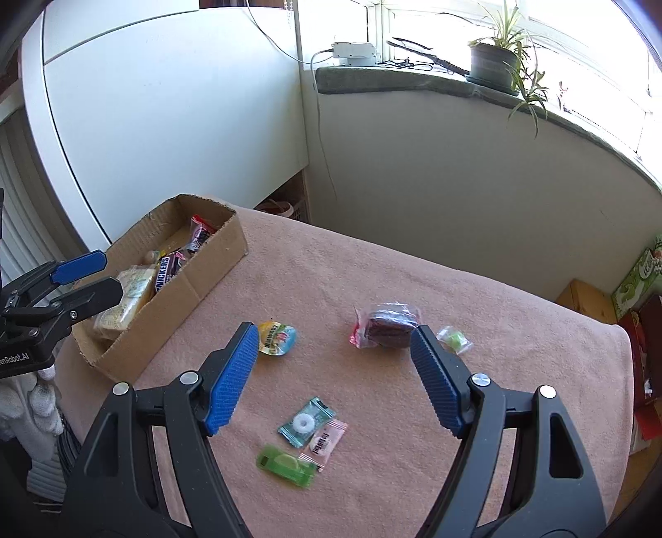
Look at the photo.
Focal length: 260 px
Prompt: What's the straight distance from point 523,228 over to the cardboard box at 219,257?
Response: 70.9 centimetres

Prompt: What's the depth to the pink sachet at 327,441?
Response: 16.8 centimetres

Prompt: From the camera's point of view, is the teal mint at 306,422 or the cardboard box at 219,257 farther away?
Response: the cardboard box

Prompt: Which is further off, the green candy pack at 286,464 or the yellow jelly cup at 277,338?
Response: the yellow jelly cup

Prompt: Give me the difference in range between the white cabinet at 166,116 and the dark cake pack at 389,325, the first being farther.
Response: 11.5 centimetres

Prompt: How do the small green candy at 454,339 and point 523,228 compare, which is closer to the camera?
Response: the small green candy at 454,339

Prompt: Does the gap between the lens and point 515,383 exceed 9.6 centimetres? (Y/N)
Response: Y

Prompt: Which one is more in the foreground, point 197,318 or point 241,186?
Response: point 197,318

